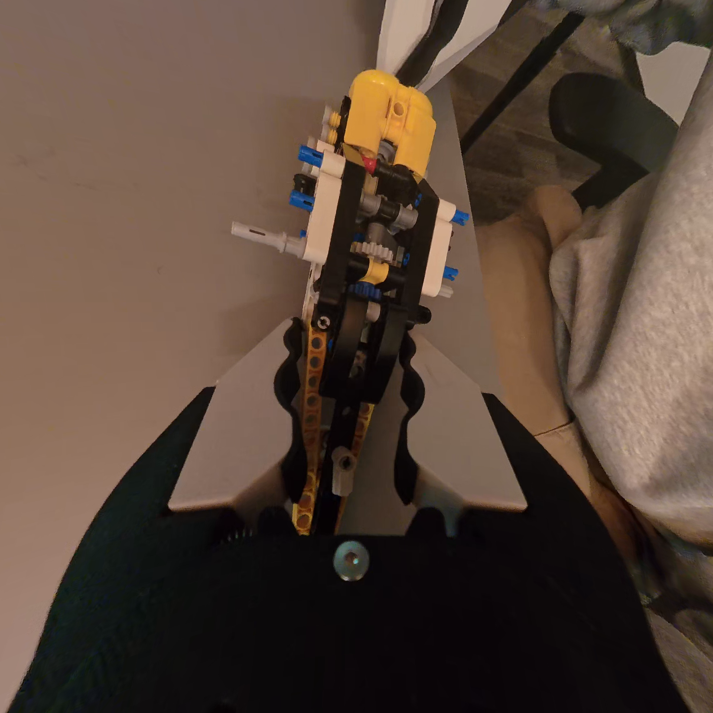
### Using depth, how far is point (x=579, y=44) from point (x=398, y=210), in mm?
Around 2703 mm.

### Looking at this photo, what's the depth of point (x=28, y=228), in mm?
Around 120 mm.

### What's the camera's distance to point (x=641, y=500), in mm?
Around 200 mm.

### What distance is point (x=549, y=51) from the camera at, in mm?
Around 496 mm.

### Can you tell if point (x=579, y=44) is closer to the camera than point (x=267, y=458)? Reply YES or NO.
NO.

